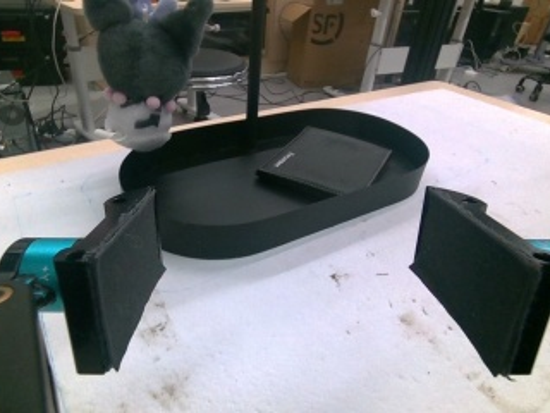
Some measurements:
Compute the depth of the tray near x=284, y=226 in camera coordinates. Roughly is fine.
about 10 in
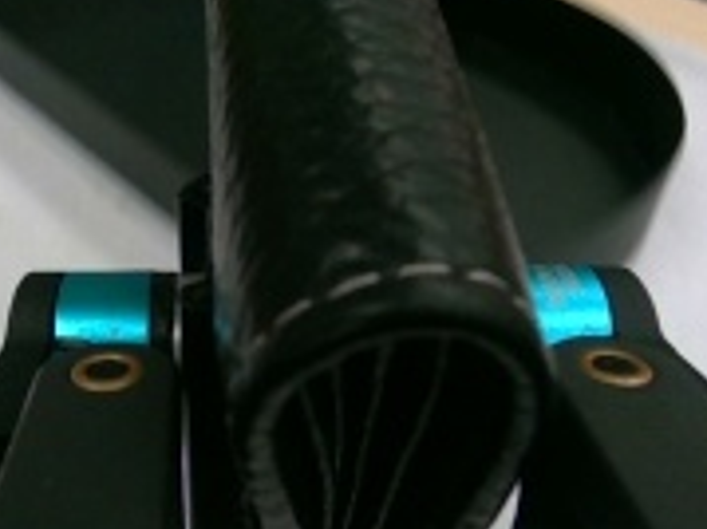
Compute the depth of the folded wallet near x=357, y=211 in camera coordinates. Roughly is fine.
about 3 in
